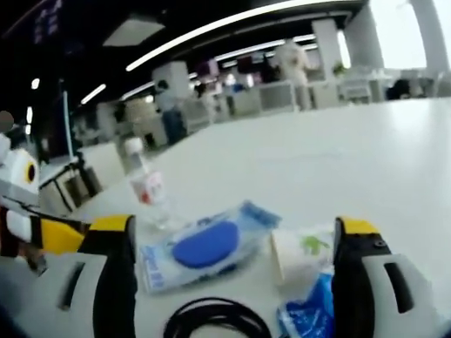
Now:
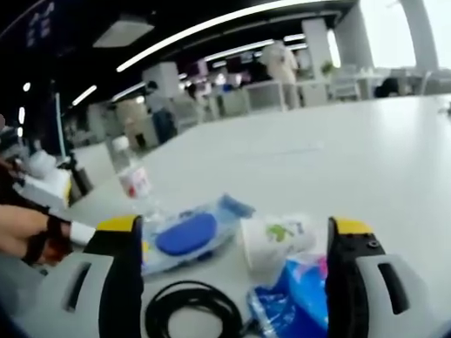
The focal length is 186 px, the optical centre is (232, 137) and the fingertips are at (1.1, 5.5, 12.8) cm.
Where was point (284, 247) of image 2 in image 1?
[319, 260]
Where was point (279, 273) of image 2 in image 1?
[312, 288]
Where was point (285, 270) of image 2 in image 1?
[319, 284]
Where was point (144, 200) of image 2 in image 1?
[158, 206]
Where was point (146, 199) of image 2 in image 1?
[161, 205]
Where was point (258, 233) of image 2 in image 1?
[292, 245]
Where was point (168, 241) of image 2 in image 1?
[186, 252]
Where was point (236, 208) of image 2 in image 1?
[260, 216]
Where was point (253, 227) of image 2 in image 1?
[286, 239]
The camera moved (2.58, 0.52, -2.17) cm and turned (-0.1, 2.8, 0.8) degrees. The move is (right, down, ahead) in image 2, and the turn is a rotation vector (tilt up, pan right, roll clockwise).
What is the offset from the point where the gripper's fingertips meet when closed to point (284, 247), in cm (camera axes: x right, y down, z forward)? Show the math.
Match in image 1: (319, 260)
Lens distortion: too large to triangulate
Depth ≈ 16.7 cm
Right of the camera ≈ 5.6 cm
Down from the camera ≈ 11.6 cm
From the fingertips = (right, down, depth) - fingertips = (5.6, 11.6, 16.7) - (1.1, 5.5, 12.8) = (4.5, 6.1, 3.9) cm
Would the fingertips close on that exact spot? no
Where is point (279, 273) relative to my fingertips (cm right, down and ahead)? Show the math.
Match in image 1: (312, 288)
Lens distortion: too large to triangulate
Depth ≈ 14.9 cm
Right of the camera ≈ 4.9 cm
Down from the camera ≈ 14.1 cm
From the fingertips = (right, down, depth) - fingertips = (4.9, 14.1, 14.9) - (1.1, 5.5, 12.8) = (3.8, 8.6, 2.1) cm
Would the fingertips close on that exact spot? no
